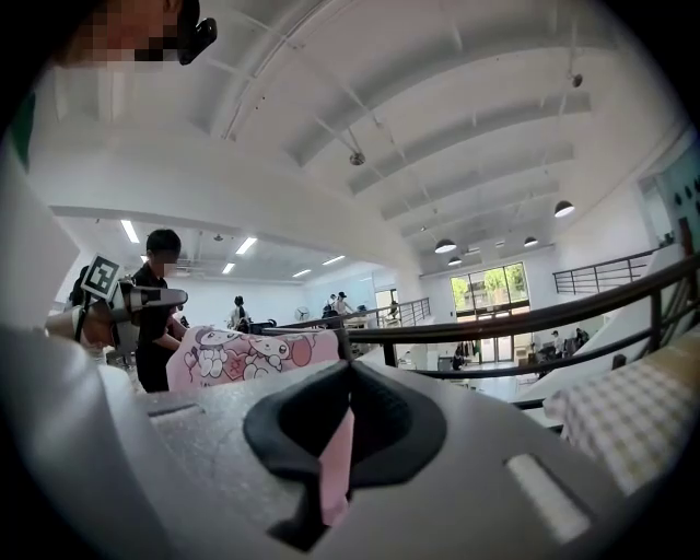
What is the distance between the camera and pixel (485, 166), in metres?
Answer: approx. 2.913 metres
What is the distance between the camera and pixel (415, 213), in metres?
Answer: approx. 4.704 metres
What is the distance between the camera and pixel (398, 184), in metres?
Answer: approx. 3.709 metres
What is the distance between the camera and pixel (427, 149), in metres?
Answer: approx. 2.585 metres
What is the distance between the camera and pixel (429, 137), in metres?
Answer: approx. 2.363 metres
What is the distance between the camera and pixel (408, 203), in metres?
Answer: approx. 4.448 metres
